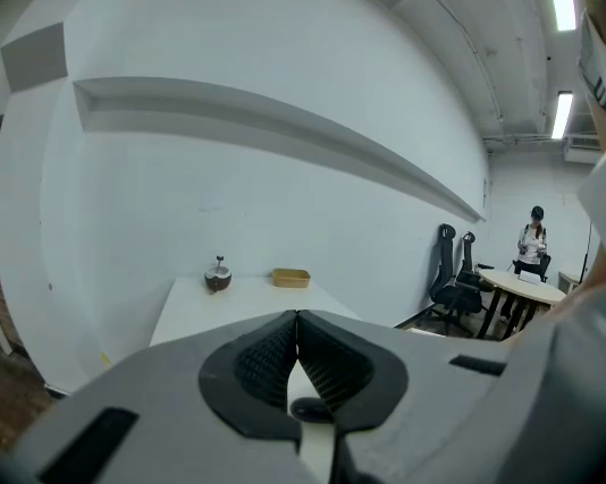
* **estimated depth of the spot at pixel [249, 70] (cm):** 44.2
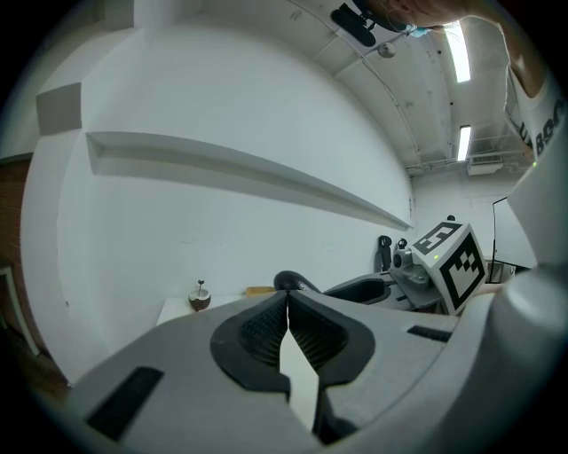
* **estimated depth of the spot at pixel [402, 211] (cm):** 218.0
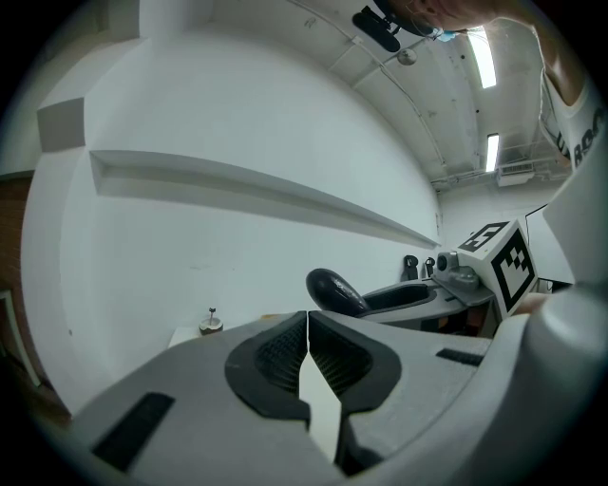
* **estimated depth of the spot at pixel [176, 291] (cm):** 51.2
